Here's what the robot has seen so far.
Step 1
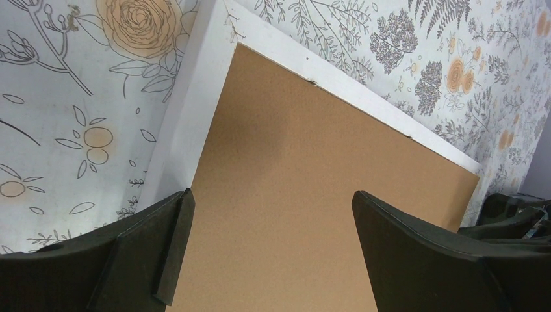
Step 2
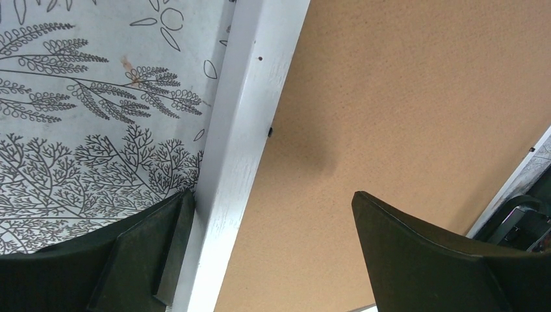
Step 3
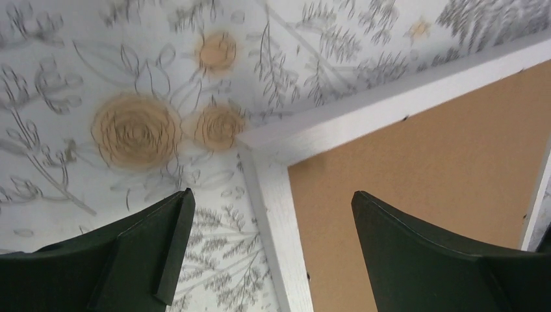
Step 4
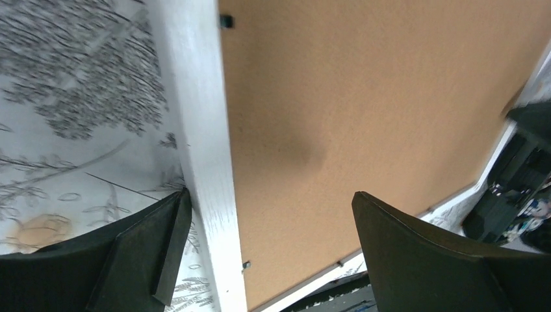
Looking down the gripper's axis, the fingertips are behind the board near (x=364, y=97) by 0.056m.
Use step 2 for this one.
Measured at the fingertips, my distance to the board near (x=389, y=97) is 0.092m.
